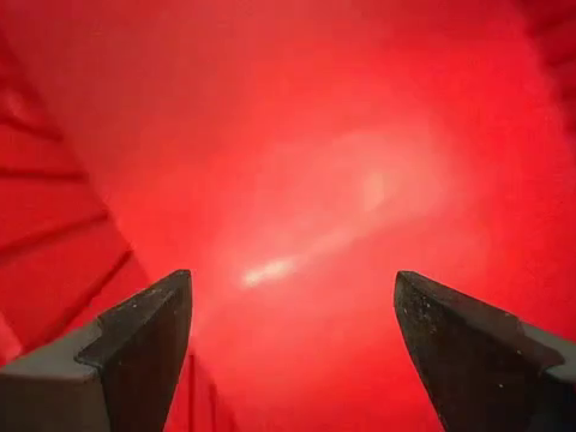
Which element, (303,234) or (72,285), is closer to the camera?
(72,285)

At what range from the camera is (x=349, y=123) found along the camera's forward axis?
26.4 cm

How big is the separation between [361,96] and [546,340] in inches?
8.49

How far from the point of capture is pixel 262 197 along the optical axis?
0.862ft

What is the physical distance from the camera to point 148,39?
0.218 m

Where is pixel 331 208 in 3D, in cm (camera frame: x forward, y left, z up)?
(27.1, -3.0, 0.5)

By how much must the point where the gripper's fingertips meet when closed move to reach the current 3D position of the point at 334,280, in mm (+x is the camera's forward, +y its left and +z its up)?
(167, -30, -25)

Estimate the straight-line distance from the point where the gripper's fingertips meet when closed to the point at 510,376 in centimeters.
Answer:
5.6

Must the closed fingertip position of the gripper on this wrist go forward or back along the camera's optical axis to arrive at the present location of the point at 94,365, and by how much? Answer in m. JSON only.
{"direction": "back", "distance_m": 0.054}

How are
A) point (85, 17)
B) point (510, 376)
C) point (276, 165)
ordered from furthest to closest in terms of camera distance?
point (276, 165), point (85, 17), point (510, 376)

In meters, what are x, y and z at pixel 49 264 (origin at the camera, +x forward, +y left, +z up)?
(0.138, 0.089, -0.018)

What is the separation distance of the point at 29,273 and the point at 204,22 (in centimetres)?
16.8

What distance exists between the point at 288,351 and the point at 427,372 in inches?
7.60

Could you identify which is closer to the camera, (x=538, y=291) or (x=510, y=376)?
(x=510, y=376)

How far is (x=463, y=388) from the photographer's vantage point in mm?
79

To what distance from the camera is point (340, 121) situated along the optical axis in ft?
0.863

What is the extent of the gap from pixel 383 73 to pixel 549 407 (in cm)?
23.2

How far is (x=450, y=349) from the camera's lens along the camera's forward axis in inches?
3.25

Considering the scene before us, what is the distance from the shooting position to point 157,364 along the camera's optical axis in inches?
3.08

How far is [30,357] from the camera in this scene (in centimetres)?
5.8

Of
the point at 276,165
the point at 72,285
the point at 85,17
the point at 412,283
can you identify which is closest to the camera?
the point at 412,283

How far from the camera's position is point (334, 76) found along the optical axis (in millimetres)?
254

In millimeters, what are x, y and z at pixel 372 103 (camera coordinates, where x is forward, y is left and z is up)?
(263, -55, 74)

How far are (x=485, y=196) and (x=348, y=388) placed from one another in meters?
0.166

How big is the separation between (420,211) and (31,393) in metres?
0.265

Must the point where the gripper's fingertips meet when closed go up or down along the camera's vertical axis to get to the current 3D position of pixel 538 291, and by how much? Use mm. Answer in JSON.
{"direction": "down", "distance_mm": 35}

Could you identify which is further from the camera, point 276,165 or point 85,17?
point 276,165
